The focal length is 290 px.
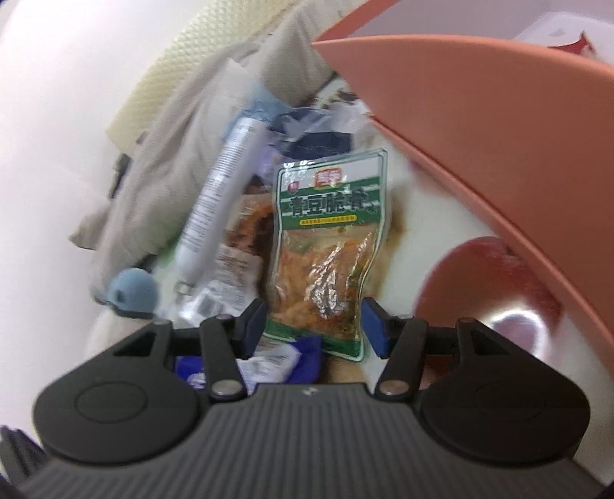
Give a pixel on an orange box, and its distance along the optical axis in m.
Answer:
(499,161), 0.083 m

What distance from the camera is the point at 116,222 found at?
51.9cm

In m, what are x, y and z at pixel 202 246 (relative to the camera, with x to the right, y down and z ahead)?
(-0.127, 0.009, 0.314)

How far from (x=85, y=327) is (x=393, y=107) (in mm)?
1623

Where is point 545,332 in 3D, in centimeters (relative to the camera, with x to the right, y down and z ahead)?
(11.1, 4.5, 9.6)

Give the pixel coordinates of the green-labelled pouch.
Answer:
(326, 250)

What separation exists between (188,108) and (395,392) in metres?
0.67

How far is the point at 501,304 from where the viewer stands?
0.12 meters

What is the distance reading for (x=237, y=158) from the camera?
0.33m

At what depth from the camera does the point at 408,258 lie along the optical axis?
17.7 centimetres

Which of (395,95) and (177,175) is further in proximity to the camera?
(177,175)

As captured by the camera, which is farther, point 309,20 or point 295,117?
point 309,20

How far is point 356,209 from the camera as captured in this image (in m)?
0.18

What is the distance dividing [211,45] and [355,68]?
165.8 cm

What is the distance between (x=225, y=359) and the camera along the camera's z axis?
6.8 cm

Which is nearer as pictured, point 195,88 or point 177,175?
point 177,175

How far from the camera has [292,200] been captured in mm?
214

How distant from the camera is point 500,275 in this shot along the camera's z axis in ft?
0.42

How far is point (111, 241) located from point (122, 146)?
1414 millimetres
